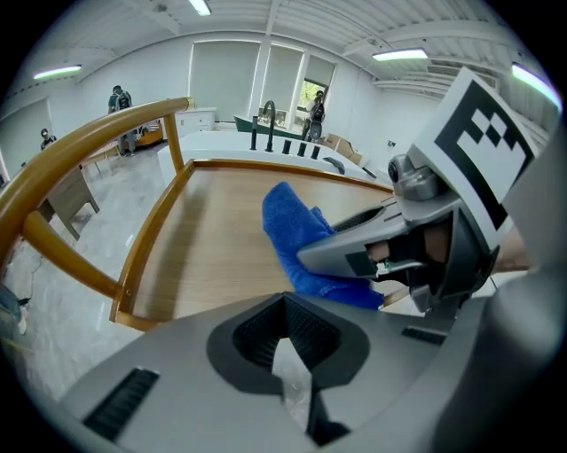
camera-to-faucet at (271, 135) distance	26.8 in
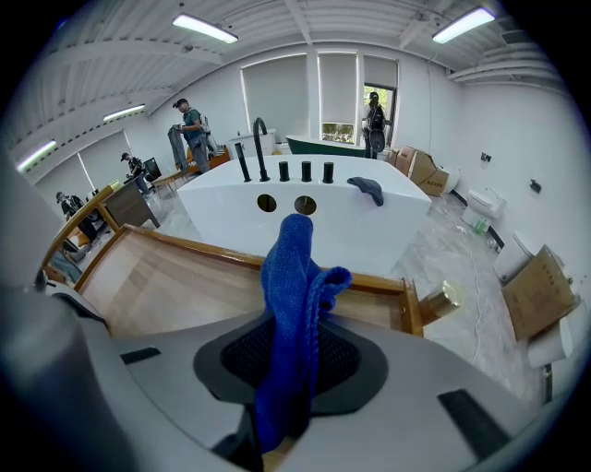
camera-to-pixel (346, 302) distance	4.5 in
